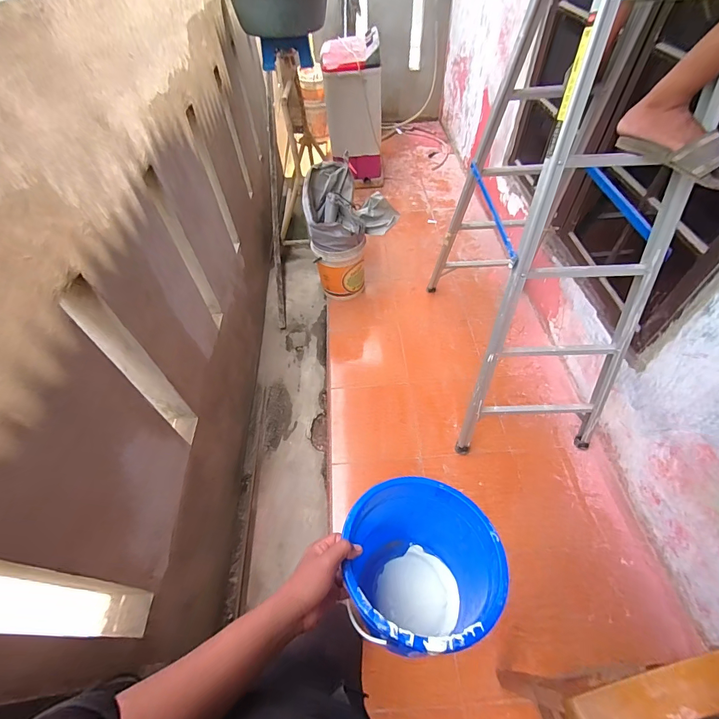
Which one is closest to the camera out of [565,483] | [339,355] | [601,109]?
[601,109]

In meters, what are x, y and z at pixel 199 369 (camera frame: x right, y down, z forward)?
(-0.594, 0.039, 1.337)

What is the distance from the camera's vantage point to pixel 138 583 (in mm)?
873

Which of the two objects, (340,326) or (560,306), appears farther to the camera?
(340,326)

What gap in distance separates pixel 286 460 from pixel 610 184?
1.84 meters

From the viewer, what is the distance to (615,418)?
1595 mm

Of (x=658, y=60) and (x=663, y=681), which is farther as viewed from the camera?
(x=658, y=60)

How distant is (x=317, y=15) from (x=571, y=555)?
305.1 centimetres

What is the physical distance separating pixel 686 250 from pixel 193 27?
7.057ft

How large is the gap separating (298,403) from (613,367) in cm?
143.4

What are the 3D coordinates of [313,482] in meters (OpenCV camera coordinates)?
(-0.210, 0.567, 1.656)

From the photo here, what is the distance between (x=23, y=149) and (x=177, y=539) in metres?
1.02

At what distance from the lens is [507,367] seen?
78.98 inches

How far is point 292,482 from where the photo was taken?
1.67 meters

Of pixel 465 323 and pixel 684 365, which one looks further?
pixel 465 323

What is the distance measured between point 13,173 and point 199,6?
1.72m

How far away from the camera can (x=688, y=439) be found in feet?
4.01

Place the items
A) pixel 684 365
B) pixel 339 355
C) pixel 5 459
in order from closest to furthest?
1. pixel 5 459
2. pixel 684 365
3. pixel 339 355

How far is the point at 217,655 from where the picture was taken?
0.37 metres

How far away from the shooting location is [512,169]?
1.76 metres

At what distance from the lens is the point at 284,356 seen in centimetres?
215.2

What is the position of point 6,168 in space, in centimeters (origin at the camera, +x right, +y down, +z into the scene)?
(-59.6, -32.2, 60.7)

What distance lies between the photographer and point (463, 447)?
5.334 ft
